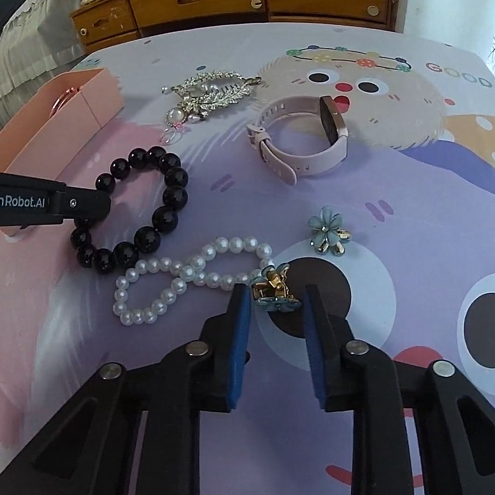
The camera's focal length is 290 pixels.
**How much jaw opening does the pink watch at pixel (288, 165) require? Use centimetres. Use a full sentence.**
From the image, the width of the pink watch at pixel (288, 165) is estimated at 5.5 cm.

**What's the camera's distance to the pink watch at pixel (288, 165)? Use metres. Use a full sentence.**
From the lens, the pink watch at pixel (288, 165) is about 0.154 m away.

